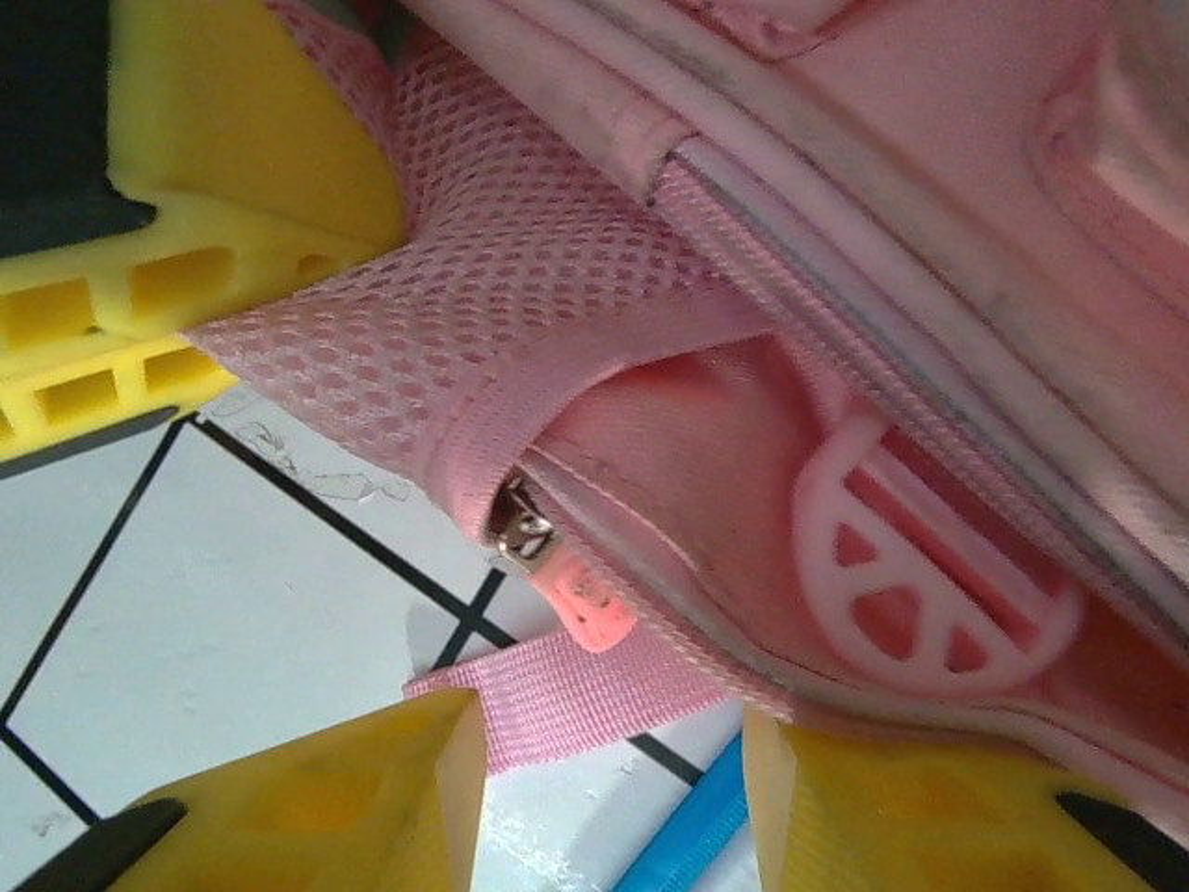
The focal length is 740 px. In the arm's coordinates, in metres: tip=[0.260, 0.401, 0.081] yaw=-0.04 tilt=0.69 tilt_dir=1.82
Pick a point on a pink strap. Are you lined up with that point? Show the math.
Pink strap: at (560, 701)
Going straight down, the gripper lands at: (678, 674)
Gap right in the picture ~ -0.026 m
Gap up in the picture ~ -0.005 m
Picture right, in the arm's axes = (cos(yaw), sin(yaw)) = (cos(-0.04), sin(-0.04)) = (0.999, -0.040)
Picture up, in the arm's axes = (-sin(yaw), cos(yaw)) = (0.040, 0.999)
Move = gap right * picture right + gap up * picture up = -0.026 * (0.999, -0.040) + (-0.005) * (0.040, 0.999) = (-0.026, -0.004) m
Target = tip + move = (0.260, 0.401) + (-0.026, -0.004) = (0.234, 0.397) m
Distance to move = sqrt((-0.026)**2 + (-0.004)**2) = 0.026 m
Lined up (within 0.02 m)? 0.026 >= 0.02, so no
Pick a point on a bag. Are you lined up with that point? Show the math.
Bag: at (877, 205)
Going straight down, the gripper lands at: (678, 674)
Gap right in the picture ~ 0.035 m
Gap up in the picture ~ 0.054 m
Picture right, in the arm's axes = (cos(yaw), sin(yaw)) = (cos(-0.04), sin(-0.04)) = (0.999, -0.040)
Picture up, in the arm's axes = (-sin(yaw), cos(yaw)) = (0.040, 0.999)
Move = gap right * picture right + gap up * picture up = 0.035 * (0.999, -0.040) + 0.054 * (0.040, 0.999) = (0.037, 0.053) m
Target = tip + move = (0.260, 0.401) + (0.037, 0.053) = (0.297, 0.454) m
Distance to move = sqrt(0.037**2 + 0.053**2) = 0.065 m
Lined up (within 0.02 m)? 0.065 >= 0.02, so no
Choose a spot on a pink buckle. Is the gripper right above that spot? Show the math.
Pink buckle: at (914, 595)
Going straight down, the gripper lands at: (678, 674)
Gap right in the picture ~ 0.036 m
Gap up in the picture ~ 0.015 m
Picture right, in the arm's axes = (cos(yaw), sin(yaw)) = (cos(-0.04), sin(-0.04)) = (0.999, -0.040)
Picture up, in the arm's axes = (-sin(yaw), cos(yaw)) = (0.040, 0.999)
Move = gap right * picture right + gap up * picture up = 0.036 * (0.999, -0.040) + 0.015 * (0.040, 0.999) = (0.037, 0.014) m
Target = tip + move = (0.260, 0.401) + (0.037, 0.014) = (0.297, 0.415) m
Distance to move = sqrt(0.037**2 + 0.014**2) = 0.040 m
Lined up (within 0.02 m)? 0.040 >= 0.02, so no
